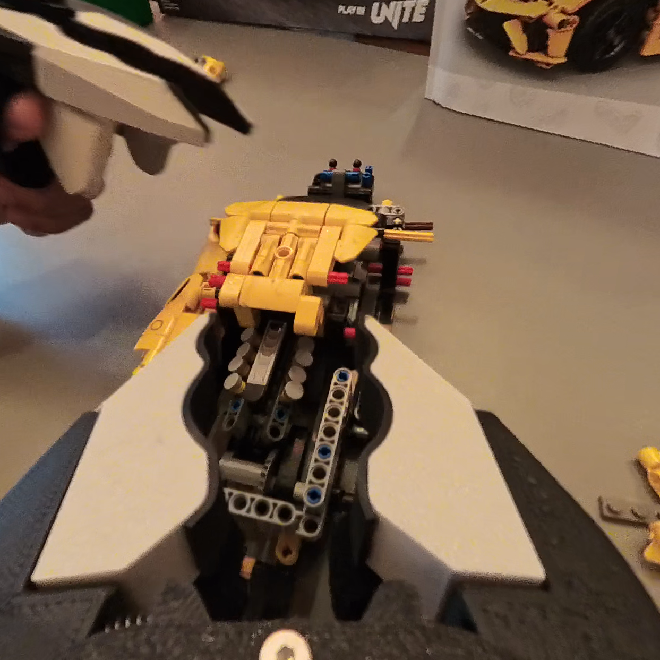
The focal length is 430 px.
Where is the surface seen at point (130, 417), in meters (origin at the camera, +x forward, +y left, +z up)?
(0.086, 0.043, -0.019)

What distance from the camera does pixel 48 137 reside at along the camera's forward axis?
181 mm

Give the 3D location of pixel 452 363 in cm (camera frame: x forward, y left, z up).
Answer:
(21.7, -5.9, -1.9)

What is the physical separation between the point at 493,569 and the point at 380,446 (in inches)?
1.09

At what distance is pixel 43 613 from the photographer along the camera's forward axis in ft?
0.168

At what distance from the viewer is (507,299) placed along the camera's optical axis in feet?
0.782

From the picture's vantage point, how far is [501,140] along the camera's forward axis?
1.068 ft

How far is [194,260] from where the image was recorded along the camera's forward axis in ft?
0.940

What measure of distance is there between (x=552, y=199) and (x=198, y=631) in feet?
0.986

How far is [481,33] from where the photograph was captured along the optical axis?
315 mm

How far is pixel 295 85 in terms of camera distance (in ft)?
1.374

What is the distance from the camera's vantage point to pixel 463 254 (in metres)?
0.262

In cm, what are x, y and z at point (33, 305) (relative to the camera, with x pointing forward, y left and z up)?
(27.7, 20.3, 1.5)

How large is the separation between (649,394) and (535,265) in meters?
0.087

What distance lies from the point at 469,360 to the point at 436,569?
0.540ft

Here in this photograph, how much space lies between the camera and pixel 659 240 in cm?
25.2
